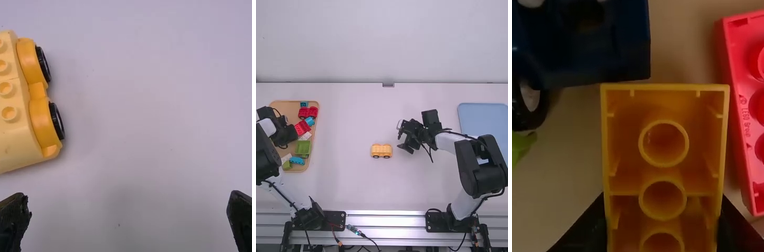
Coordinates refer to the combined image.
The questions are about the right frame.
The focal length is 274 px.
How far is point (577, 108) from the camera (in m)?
0.09
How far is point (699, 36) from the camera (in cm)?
9.0
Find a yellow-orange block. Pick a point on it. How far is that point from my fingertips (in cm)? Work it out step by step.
Where the fingertips would meet: pixel (658, 207), depth ≈ 9.5 cm
Yellow-orange block: pixel (662, 171), depth ≈ 7.6 cm
Ahead = object depth - fingertip depth = 7.6 - 9.5 = -1.9 cm
Right of the fingertips ≈ 0.1 cm
Down from the fingertips ≈ -1.7 cm
Total distance = √(ahead² + right² + down²) = √((-1.9)² + 0.1² + (-1.7)²) = 2.6 cm
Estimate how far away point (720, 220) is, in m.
0.07
